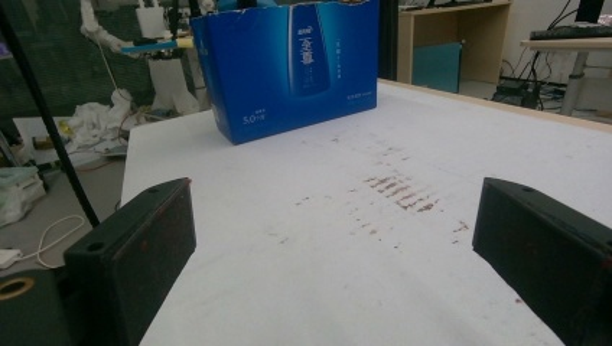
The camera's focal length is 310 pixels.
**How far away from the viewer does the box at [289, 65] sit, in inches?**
approximately 18.3 inches

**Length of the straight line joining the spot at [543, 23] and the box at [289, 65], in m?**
approximately 2.923 meters

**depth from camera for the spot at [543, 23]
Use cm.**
approximately 244.9 centimeters

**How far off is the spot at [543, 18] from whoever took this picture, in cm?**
approximately 243.5 centimeters

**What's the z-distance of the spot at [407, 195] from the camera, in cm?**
approximately 29.2 centimeters

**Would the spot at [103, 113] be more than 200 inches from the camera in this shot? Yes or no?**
no

